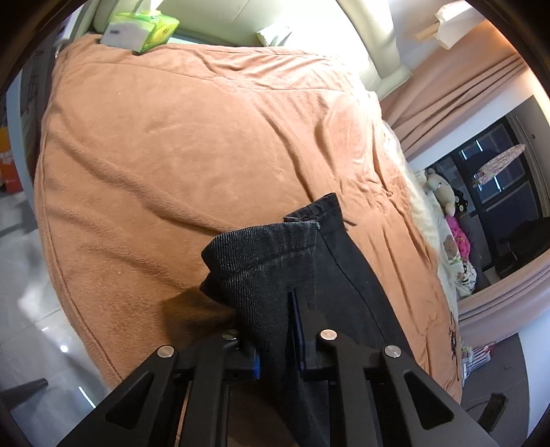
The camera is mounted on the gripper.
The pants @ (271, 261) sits 10.1 cm from the camera.
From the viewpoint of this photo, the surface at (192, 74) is 23.9 cm away.
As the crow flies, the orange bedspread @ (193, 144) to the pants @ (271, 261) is 14.7 cm.
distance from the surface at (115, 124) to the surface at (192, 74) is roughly 20.0 cm
